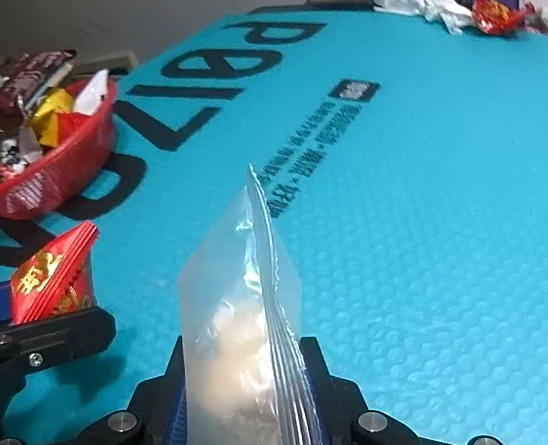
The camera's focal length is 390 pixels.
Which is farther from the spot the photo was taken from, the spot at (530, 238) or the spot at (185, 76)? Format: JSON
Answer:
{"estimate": "spot at (185, 76)"}
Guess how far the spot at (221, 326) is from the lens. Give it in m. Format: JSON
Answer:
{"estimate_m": 0.100}
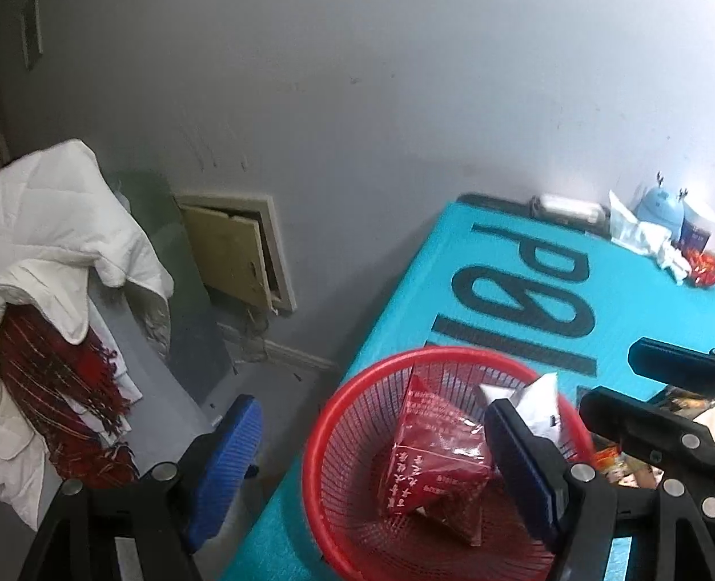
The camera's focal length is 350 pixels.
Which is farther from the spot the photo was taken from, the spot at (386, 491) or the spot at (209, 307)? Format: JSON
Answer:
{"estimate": "spot at (209, 307)"}
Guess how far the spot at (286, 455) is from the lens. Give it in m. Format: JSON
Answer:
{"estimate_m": 0.988}
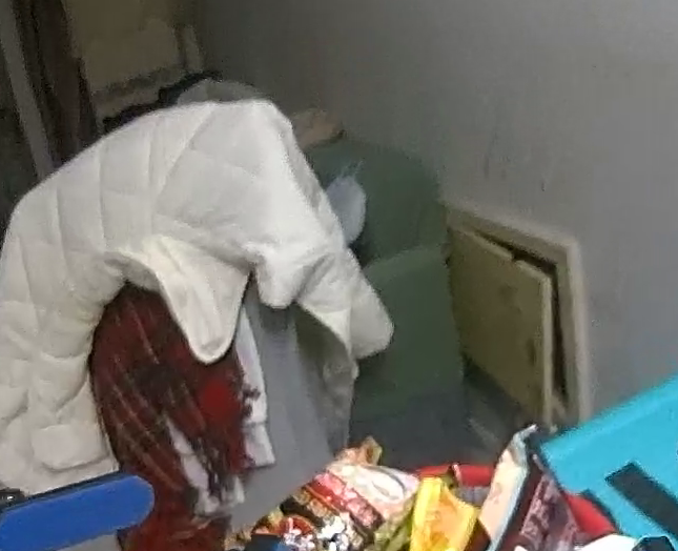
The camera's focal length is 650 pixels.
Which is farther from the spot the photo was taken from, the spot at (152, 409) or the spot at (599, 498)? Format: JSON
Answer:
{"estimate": "spot at (152, 409)"}
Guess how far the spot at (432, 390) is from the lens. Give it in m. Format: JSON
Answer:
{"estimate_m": 1.228}
